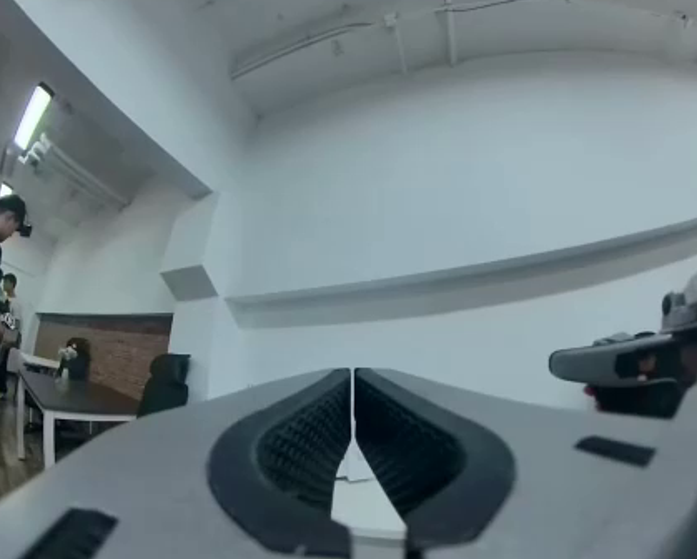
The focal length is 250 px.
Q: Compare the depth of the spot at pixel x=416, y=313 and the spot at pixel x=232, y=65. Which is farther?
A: The spot at pixel x=232, y=65.
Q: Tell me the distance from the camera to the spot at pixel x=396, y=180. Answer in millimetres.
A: 1179 mm.
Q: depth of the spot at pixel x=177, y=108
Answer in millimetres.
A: 1070 mm.
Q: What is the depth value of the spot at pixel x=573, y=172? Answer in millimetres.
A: 876 mm.
